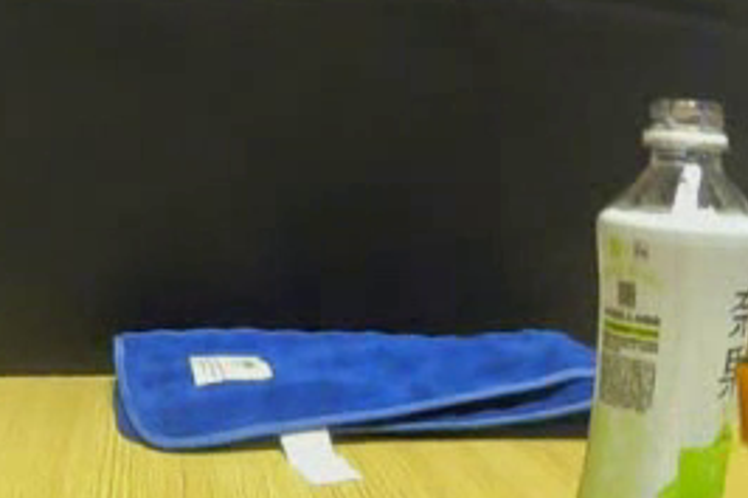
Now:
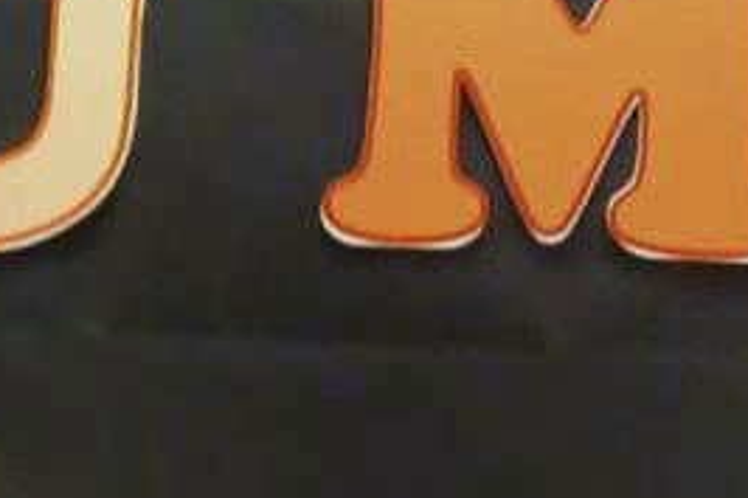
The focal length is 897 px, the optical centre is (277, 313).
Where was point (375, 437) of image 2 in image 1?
[284, 84]
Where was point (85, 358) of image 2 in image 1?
out of view
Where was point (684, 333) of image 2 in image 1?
out of view
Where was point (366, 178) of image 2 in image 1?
out of view
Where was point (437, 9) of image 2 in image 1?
out of view
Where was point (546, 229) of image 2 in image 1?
out of view
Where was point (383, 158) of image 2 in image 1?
out of view
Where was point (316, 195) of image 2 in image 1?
out of view
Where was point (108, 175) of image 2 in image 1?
out of view
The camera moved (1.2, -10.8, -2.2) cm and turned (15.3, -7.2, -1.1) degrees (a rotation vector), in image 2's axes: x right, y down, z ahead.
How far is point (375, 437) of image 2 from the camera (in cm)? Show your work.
Same point in image 1: (284, 84)
Lens distortion: too large to triangulate
Depth ≈ 60.1 cm
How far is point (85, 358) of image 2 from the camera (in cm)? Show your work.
Same point in image 1: out of view, so can't triangulate
Depth ≈ 59.9 cm
